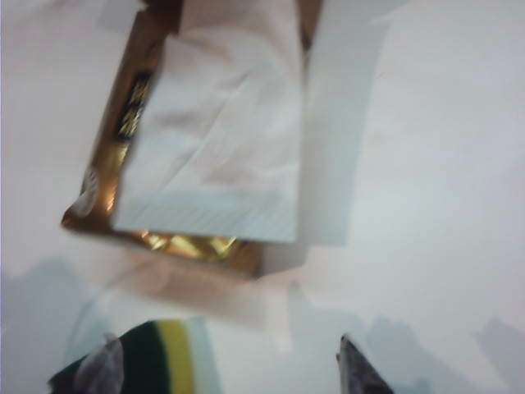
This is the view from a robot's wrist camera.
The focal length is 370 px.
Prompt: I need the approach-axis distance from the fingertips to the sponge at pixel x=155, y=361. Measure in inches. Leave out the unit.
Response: 2.0

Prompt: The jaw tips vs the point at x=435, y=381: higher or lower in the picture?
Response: higher

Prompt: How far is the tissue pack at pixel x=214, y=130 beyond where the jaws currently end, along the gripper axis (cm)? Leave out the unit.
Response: 10.0

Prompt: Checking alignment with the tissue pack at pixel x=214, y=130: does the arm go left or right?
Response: left

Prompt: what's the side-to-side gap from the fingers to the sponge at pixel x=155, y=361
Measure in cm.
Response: left by 4.7

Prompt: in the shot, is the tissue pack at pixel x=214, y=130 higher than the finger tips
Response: yes

